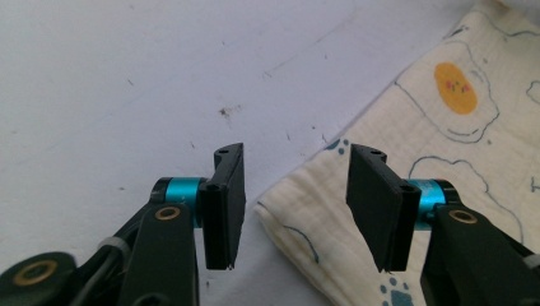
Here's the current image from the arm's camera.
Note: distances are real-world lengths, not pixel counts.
How far does the spot at pixel <415, 270> sit from the spot at pixel <325, 33>? A rough figure will do. About 17 centimetres
What's the distance from my viewpoint to the spot at pixel <415, 270>? A rough figure will do. About 12 centimetres
Please tell me whether the spot at pixel <325, 33> or the spot at pixel <35, 80> is farther from the camera. The spot at pixel <325, 33>
Where along the depth axis is the spot at pixel <134, 186>, counting from the camera? A rough figure will do. About 13 centimetres
Of the spot at pixel <283, 55> and the spot at pixel <321, 230>, which sits deeper in the scene? The spot at pixel <283, 55>
